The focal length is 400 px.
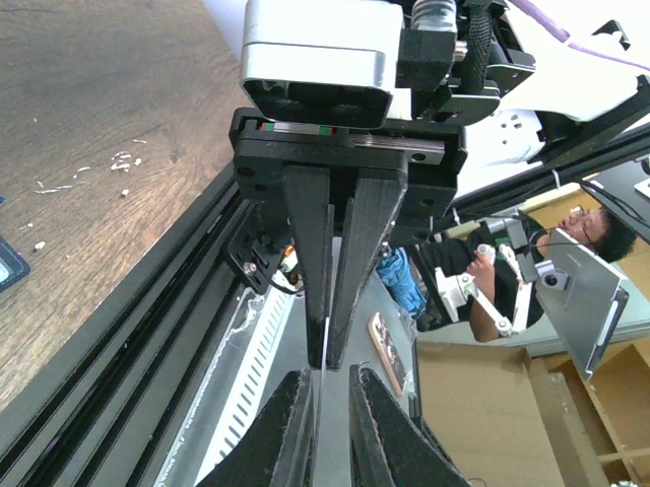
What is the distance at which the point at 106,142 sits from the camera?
0.330m

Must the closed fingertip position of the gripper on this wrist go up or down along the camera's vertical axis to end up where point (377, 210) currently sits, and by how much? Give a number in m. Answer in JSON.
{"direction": "up", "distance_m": 0.049}

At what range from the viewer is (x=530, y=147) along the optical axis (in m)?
0.408

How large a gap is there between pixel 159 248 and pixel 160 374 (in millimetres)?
108

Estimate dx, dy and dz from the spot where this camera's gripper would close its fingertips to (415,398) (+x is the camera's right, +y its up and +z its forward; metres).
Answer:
(0.174, -0.270, 0.702)

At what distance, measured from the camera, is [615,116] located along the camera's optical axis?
1.213 feet

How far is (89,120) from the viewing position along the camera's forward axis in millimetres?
323

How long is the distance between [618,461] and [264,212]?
11.192ft

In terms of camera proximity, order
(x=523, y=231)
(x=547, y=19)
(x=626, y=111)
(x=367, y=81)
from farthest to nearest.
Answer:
(x=523, y=231)
(x=626, y=111)
(x=547, y=19)
(x=367, y=81)

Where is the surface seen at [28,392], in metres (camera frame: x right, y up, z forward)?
(-0.166, -0.080, 0.217)

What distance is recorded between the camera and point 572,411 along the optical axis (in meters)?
3.033

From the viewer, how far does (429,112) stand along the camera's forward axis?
0.242 metres

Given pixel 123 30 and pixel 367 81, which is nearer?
pixel 367 81

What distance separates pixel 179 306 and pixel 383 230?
0.790 ft

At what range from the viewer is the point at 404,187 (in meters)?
0.156

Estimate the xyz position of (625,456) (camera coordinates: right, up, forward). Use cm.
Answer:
(202.3, -143.0, 269.3)

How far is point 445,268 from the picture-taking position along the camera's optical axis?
1.561 metres

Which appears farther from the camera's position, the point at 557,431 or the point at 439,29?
the point at 557,431

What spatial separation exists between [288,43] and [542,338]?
12.377 feet

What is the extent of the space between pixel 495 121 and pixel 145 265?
0.362 metres

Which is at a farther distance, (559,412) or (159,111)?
(559,412)

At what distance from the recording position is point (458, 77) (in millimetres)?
227

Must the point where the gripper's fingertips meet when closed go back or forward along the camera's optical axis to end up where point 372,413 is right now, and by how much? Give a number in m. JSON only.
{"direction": "back", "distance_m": 0.028}

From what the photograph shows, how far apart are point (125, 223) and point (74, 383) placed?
0.128 m

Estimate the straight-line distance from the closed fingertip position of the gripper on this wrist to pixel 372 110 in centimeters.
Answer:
8.0

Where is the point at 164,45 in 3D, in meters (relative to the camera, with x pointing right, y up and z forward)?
(-0.193, 0.236, 0.461)

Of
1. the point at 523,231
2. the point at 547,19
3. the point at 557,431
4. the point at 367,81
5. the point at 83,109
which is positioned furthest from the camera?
the point at 557,431
